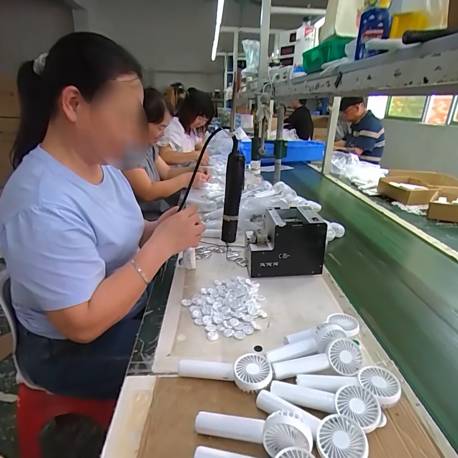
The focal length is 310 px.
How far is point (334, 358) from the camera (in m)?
0.474
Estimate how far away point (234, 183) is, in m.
0.668
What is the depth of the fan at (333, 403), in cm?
44.3
